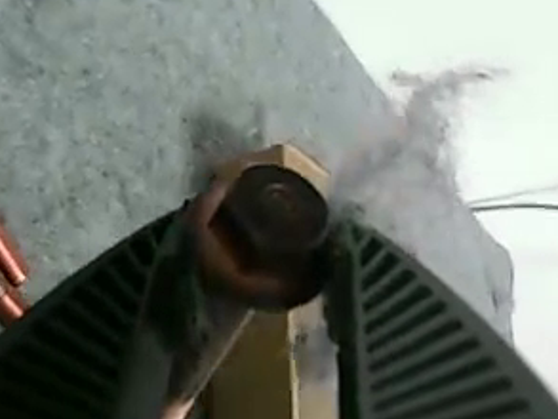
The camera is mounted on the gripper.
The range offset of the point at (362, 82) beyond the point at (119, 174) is 280mm.
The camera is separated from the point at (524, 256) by 838mm.
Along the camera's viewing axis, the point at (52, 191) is 301mm out.
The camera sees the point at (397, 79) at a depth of 642mm.
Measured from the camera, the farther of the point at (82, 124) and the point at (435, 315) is the point at (82, 124).
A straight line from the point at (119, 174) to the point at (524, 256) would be 585mm long.
